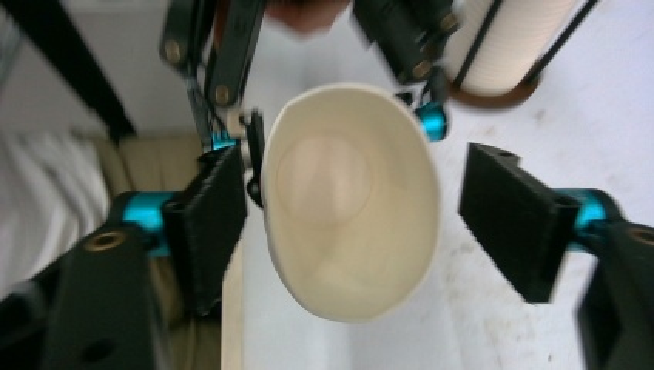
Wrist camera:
I'd like to know the distance between pixel column 576, row 196 and pixel column 446, row 244. Report lengths in cm. Roughly is fine. Format: JSON
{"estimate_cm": 17}
I'd like the distance from the camera to pixel column 333, row 236. Report lengths in cm. Roughly is fine. Format: JSON
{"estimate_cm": 14}
Taking pixel column 477, row 198 as the reference, how far behind it is pixel column 557, row 93 in depth? Report lengths in cm. Roughly is fine. Format: JSON
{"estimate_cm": 20}
How far is pixel column 446, row 244 from where the picture was taken? Report lengths in cm. Roughly is fine. Format: JSON
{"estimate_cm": 25}
